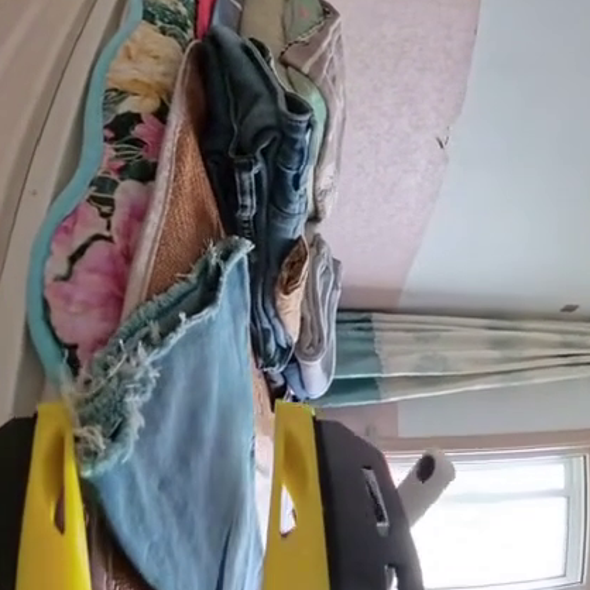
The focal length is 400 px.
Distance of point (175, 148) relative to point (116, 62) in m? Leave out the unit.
0.17
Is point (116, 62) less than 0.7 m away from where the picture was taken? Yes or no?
yes
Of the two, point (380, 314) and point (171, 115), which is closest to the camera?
point (171, 115)
